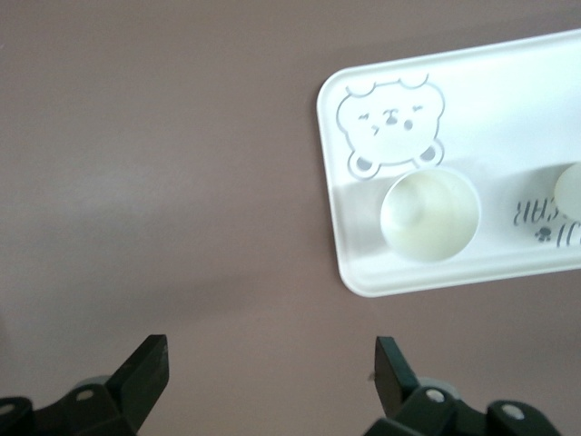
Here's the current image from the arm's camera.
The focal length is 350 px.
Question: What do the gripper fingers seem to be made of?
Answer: Black plastic or metal

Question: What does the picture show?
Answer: A white tray with a cartoon bear drawing and two round whitish objects on it sits on a brownish surface, with two black gripper fingers at the bottom edge.

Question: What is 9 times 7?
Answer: 63

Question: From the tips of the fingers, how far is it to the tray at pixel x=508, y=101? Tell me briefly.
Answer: Around 32.5 cm to the tray at pixel x=508, y=101.

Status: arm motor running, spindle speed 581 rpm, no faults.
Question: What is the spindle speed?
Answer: 581 rpm

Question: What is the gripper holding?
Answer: The gripper isn't holding anything.

